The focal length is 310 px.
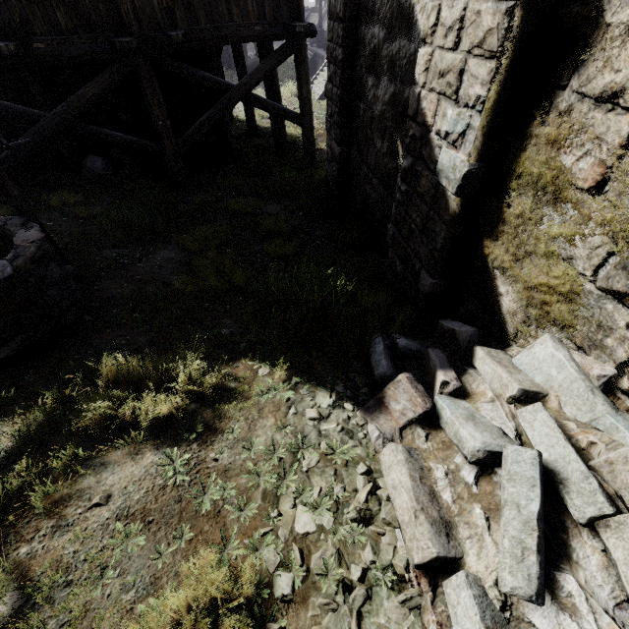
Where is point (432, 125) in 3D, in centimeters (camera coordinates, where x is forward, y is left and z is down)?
(321, -121, -193)

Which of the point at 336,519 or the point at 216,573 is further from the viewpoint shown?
the point at 336,519

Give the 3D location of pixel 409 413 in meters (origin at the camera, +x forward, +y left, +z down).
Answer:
(2.49, -0.75, 0.78)

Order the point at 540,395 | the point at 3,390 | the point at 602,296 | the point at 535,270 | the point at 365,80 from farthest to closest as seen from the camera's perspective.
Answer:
1. the point at 365,80
2. the point at 3,390
3. the point at 535,270
4. the point at 540,395
5. the point at 602,296

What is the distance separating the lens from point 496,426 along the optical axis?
88.0 inches

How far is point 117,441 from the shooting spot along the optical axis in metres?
2.46

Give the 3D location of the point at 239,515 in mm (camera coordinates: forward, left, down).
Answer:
(2102, 502, 1343)

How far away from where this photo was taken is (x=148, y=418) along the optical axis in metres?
2.63

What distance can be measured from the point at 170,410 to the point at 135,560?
3.49 feet

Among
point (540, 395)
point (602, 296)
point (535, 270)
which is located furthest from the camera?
point (535, 270)

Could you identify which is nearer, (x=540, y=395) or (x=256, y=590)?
(x=256, y=590)

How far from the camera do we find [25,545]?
1914mm

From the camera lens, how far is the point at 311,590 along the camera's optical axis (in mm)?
1777

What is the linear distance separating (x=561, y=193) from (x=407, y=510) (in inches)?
96.2

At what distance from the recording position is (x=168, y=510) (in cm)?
212

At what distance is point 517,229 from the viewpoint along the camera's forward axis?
8.92 feet

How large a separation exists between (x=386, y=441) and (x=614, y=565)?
1336 mm

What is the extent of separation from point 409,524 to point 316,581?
0.63 metres

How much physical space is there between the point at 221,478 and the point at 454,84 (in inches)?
150

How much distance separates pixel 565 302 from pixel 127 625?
135 inches

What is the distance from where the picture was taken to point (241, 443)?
2.57 m

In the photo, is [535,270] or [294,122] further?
[294,122]

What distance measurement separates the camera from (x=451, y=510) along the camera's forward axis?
1.99 meters
